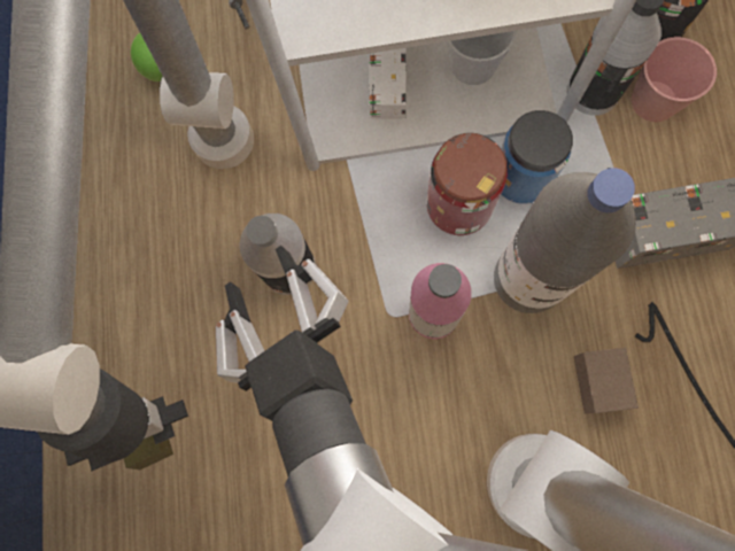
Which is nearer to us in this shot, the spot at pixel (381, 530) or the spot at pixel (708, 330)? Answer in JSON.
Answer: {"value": "spot at pixel (381, 530)"}
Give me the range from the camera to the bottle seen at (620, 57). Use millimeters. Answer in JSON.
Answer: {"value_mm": 687}
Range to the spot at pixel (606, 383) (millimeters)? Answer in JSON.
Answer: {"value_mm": 698}
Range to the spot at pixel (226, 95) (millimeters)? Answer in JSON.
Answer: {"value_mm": 722}
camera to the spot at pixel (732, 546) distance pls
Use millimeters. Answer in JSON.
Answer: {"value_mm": 361}
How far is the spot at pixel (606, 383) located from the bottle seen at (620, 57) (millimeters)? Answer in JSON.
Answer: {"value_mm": 358}
